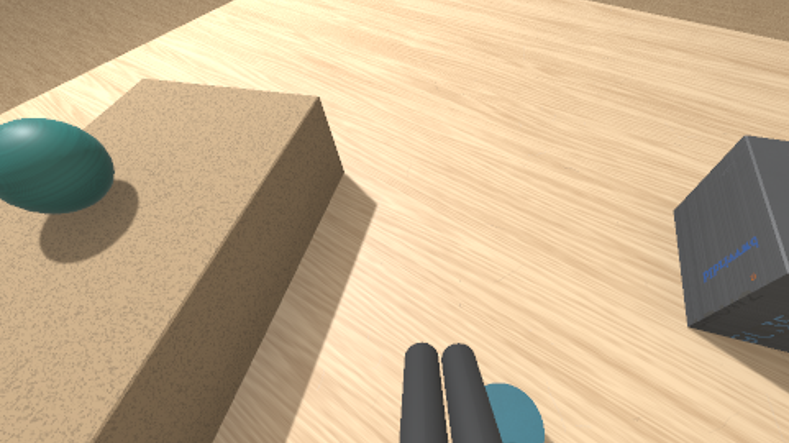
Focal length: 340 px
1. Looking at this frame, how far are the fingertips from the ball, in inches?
The gap is 6.9 inches.
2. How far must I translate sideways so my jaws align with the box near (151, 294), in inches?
Should be 4.6 inches to the left.
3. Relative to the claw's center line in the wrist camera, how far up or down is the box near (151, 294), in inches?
Just 0.7 inches up.
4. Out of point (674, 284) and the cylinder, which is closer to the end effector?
It's the cylinder.
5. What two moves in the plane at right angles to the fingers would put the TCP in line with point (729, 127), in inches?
Translate 9.7 inches to the right and 4.0 inches up.
